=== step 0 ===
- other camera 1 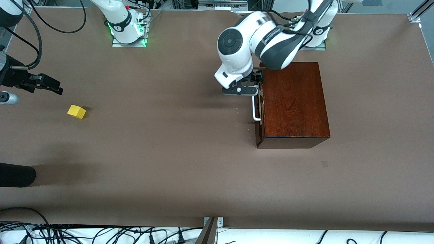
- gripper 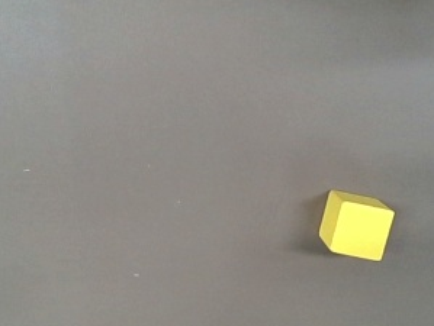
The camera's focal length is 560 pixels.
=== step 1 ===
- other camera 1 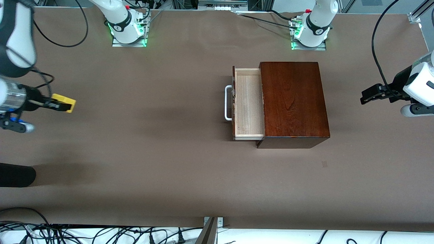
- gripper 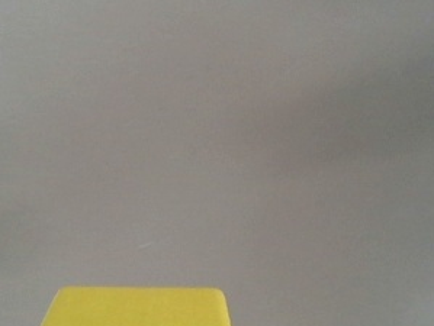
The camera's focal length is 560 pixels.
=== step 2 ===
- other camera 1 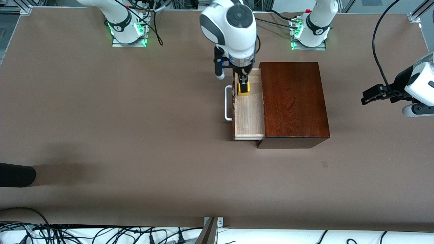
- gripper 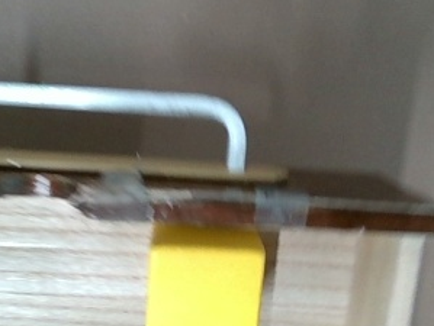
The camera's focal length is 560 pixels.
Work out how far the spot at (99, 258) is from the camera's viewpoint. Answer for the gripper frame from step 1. 506 mm.
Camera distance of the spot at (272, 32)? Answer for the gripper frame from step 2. 393 mm.
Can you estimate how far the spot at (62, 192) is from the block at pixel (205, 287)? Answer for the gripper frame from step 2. 92 mm.
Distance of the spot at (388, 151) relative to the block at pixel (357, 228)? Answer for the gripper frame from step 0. 91 mm.
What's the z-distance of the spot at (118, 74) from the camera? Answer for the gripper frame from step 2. 391 mm.
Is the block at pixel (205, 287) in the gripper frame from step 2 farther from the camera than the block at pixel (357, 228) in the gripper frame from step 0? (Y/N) N.
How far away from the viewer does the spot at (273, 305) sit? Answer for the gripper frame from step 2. 315 mm.
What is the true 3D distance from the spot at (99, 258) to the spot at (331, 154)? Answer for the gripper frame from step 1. 227 mm.
